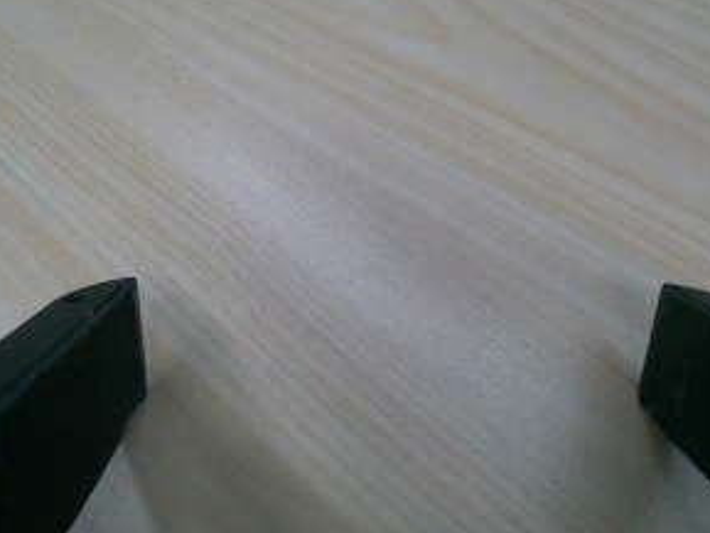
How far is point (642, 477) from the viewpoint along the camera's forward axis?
0.094 metres

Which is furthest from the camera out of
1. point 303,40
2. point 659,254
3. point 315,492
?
point 303,40

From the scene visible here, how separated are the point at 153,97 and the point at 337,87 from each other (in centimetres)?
4.6

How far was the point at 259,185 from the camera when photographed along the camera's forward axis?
11.8 centimetres

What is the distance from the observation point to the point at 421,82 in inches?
5.26

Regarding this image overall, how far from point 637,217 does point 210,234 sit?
0.093 metres

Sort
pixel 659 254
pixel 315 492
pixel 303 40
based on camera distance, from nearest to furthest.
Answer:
pixel 315 492
pixel 659 254
pixel 303 40

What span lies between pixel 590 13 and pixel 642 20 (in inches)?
0.54

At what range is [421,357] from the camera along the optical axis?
0.103 meters

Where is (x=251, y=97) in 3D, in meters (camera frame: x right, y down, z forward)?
(-0.026, -0.042, 0.130)

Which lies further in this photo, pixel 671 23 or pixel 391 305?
pixel 671 23

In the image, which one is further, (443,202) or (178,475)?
(443,202)

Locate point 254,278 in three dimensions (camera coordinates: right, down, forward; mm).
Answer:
(-21, 2, 109)

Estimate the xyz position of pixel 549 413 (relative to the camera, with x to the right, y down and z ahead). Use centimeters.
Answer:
(3.5, 2.7, 9.9)

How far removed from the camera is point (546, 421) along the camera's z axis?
0.322 ft

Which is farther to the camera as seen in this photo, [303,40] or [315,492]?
[303,40]

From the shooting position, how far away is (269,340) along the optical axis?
0.338 feet

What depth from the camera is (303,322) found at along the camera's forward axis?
105mm

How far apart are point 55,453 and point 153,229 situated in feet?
0.201

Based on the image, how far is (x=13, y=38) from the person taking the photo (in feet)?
0.451

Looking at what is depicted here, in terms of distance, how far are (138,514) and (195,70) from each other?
0.102 metres

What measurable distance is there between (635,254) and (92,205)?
11.7 centimetres

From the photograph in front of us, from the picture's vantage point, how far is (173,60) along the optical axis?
0.135 m
